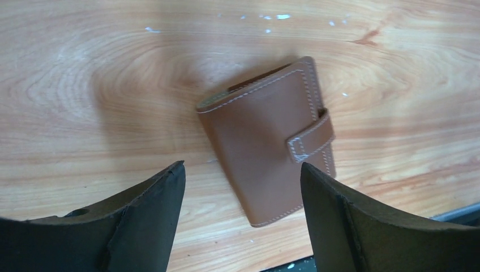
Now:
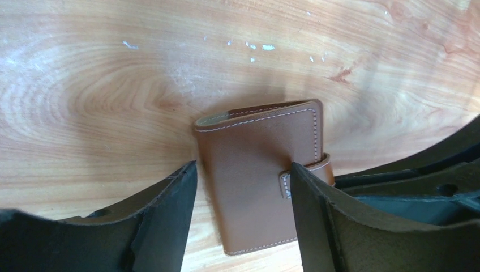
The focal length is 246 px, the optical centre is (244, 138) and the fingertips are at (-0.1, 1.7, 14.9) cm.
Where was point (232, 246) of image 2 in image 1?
[256, 219]
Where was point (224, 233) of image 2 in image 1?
[246, 208]
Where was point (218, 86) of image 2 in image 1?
[236, 60]
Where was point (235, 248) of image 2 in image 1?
[259, 220]
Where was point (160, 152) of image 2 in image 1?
[188, 127]
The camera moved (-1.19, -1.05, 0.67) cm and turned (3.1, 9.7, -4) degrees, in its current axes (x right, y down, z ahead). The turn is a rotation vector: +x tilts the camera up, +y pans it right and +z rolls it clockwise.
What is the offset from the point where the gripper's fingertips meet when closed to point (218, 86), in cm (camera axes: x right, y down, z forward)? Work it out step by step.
In image 1: (236, 60)
Lens distortion: small
With the camera's turn undone = (236, 60) rotated by (-3.1, -9.7, 4) degrees = (199, 71)
Shift in x = 199 - 218 = -19 px
Pixels from centre = 199 - 244 = -45 px
Depth = (focal length · move right - pixels from centre · move ahead) / shift = (246 · (-1.19) - (-45) · 0.67) / (-19) = (-292.74 - (-30.15)) / (-19) = -262.59 / (-19) = 13.8 cm
Right of the camera = (x - centre x) · depth / focal length = (218 - 244) · 13.8 / 246 = -1.5 cm
Down from the camera = (y - centre y) · depth / focal length = (86 - 138) · 13.8 / 246 = -2.9 cm
From the fingertips = (right, down, depth) - fingertips = (-1.5, -2.9, 13.8) - (-0.1, 1.7, 14.9) = (-1.4, -4.6, -1.1) cm
Would closing now pinch that exact spot? no
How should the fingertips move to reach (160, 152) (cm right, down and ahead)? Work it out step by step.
In image 1: (188, 127)
Lens distortion: small, but the parallax is too slight for a reliable depth
Depth ≈ 13.9 cm
Right of the camera = (x - centre x) · depth / focal length = (160 - 244) · 13.9 / 246 = -4.7 cm
Down from the camera = (y - centre y) · depth / focal length = (152 - 138) · 13.9 / 246 = 0.8 cm
From the fingertips = (right, down, depth) - fingertips = (-4.7, 0.8, 13.9) - (-0.1, 1.7, 14.9) = (-4.6, -0.9, -1.0) cm
Would closing now pinch that exact spot? maybe
